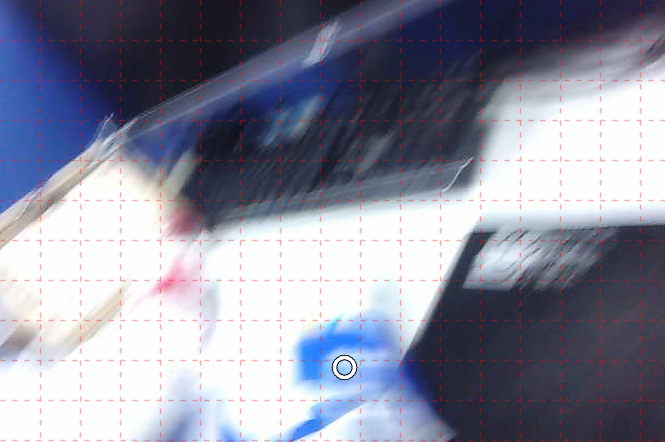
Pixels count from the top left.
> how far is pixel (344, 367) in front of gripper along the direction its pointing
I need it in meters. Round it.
Approximately 0.10 metres.
